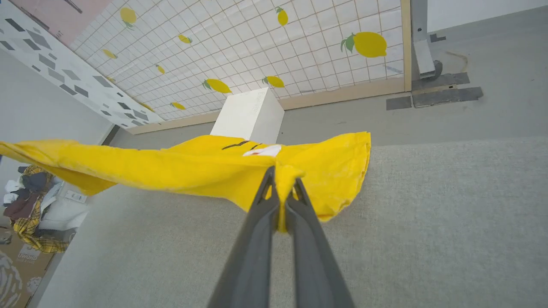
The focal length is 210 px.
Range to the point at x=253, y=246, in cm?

6.1 cm.

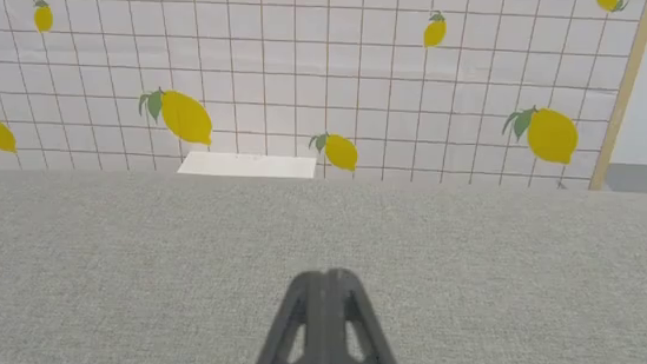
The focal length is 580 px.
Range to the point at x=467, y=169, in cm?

98.4 cm.

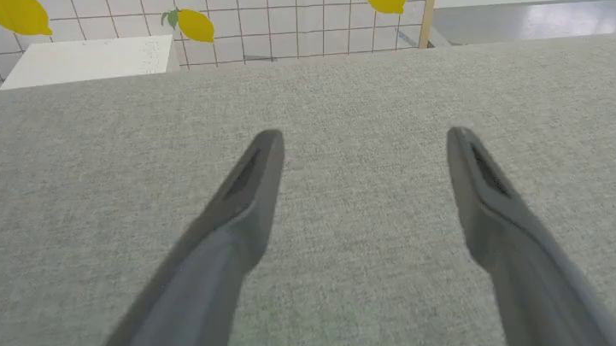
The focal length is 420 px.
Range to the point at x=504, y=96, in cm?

20.5 cm.

